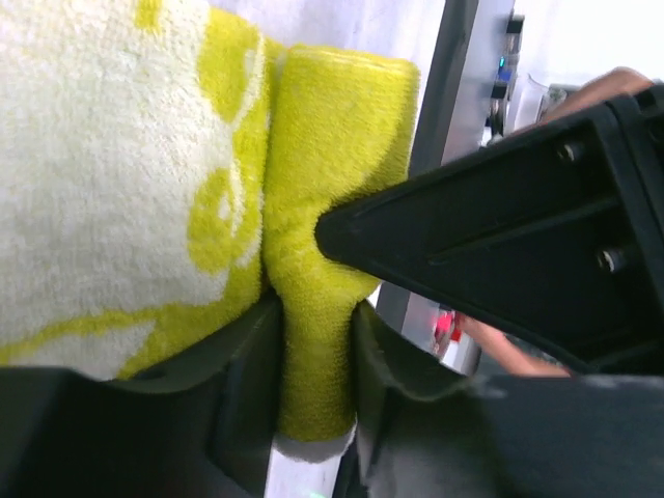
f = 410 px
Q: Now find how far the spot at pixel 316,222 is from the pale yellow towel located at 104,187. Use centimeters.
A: 6.1
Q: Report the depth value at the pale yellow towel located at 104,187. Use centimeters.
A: 7.8
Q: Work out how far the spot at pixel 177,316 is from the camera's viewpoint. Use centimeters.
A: 10.3
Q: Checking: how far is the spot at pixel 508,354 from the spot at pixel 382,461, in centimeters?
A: 96.9
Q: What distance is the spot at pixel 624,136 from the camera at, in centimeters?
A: 9.4
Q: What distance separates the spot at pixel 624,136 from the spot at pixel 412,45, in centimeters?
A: 18.1
